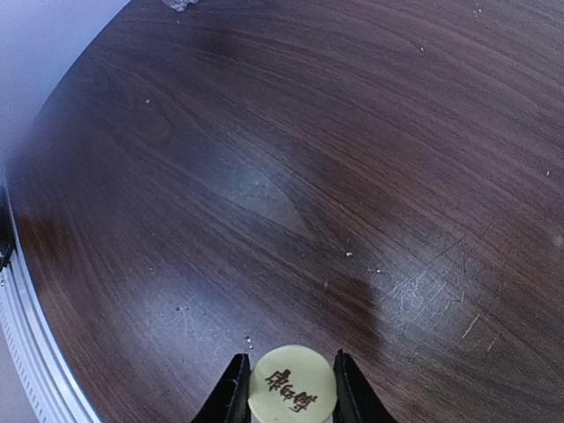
| closer to viewer the point at (x=469, y=224) vs the point at (x=324, y=134) | the point at (x=469, y=224) |
| closer to viewer the point at (x=530, y=315) vs the point at (x=426, y=141) | the point at (x=530, y=315) |
| the point at (x=169, y=295) z-depth | 0.219 meters |
| the point at (x=441, y=119) observed depth | 0.196 meters |
| Distance (the point at (x=169, y=295), the point at (x=324, y=134)) | 0.175 meters |
| est. distance the point at (x=426, y=141) to the point at (x=200, y=346) | 0.222 meters |
